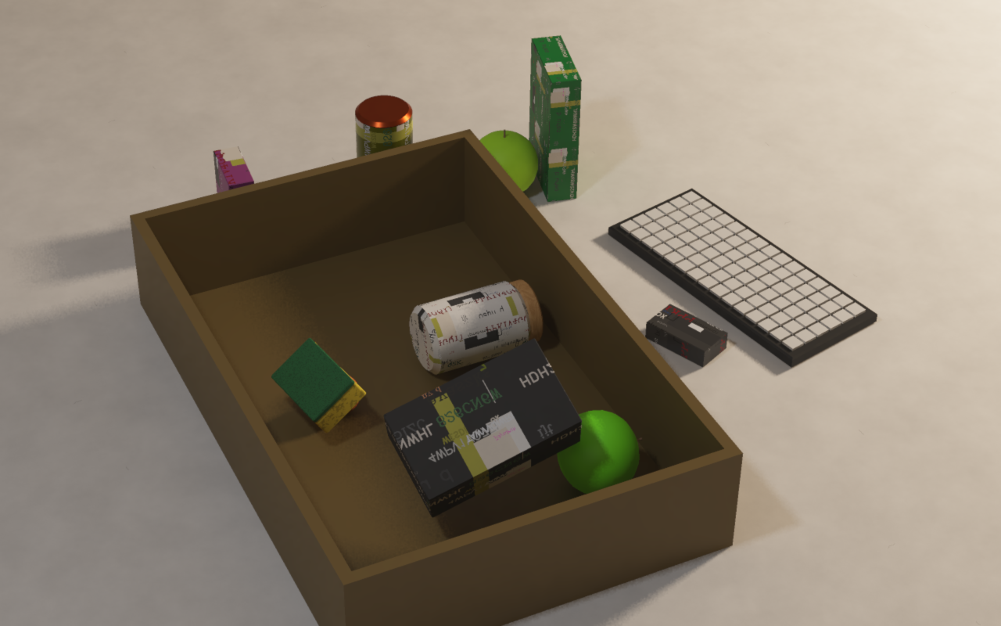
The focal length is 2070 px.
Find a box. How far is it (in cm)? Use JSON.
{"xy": [483, 427], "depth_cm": 193.1}
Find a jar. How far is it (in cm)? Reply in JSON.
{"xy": [475, 325], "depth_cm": 214.9}
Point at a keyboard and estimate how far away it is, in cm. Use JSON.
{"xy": [743, 276], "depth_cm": 230.0}
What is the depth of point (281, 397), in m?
2.151
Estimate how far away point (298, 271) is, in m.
2.320
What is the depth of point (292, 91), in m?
2.621
